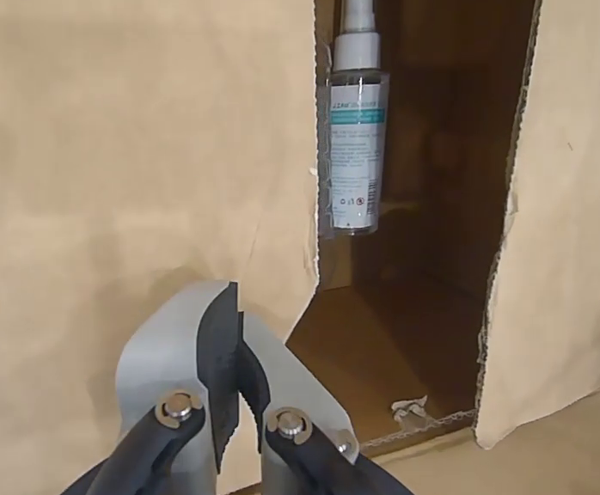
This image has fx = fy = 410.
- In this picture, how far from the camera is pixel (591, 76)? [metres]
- Around 0.153 metres
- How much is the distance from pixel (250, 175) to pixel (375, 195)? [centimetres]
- Around 16.8 centimetres
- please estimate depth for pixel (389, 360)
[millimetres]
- Around 233 millimetres
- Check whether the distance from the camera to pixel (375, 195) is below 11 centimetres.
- No
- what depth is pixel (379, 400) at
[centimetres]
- Around 20.0 centimetres
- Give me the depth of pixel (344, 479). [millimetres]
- Around 72 millimetres
